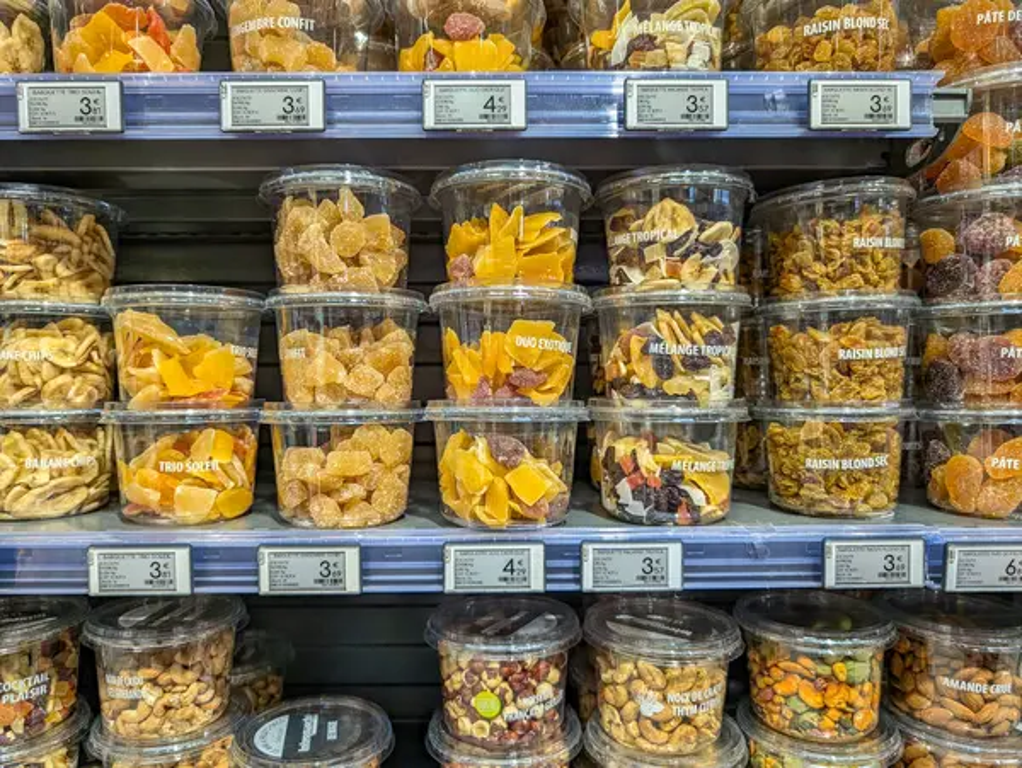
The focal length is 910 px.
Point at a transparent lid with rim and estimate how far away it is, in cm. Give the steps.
Location: (663, 630)
Edges: (586, 622), (740, 637)
Span in the image = sqrt((740 - 586)**2 + (637 - 622)**2) = 155 px
Actual span ~ 12.1 cm
Depth = focal length * actual span / span in the image = 910 * 12.1 / 155 = 71.0 cm
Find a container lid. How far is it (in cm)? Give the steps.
Location: (162, 620)
Edges: (86, 630), (246, 612)
Span in the image = sqrt((246 - 86)**2 + (630 - 612)**2) = 161 px
Actual span ~ 12.5 cm
Depth = focal length * actual span / span in the image = 910 * 12.5 / 161 = 70.7 cm
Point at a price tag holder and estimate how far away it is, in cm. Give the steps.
Location: (70, 106)
Edges: (17, 106), (121, 106)
Span in the image = 121 - 17 = 104 px
Actual span ~ 7.1 cm
Depth = focal length * actual span / span in the image = 910 * 7.1 / 104 = 62.1 cm
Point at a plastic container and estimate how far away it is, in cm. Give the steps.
Location: (164, 663)
Edges: (103, 721), (237, 598)
Span in the image = sqrt((237 - 103)**2 + (721 - 598)**2) = 182 px
Actual span ~ 13.8 cm
Depth = focal length * actual span / span in the image = 910 * 13.8 / 182 = 69.0 cm
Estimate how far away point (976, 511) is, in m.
0.685
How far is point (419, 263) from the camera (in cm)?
90.1
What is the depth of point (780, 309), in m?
0.708
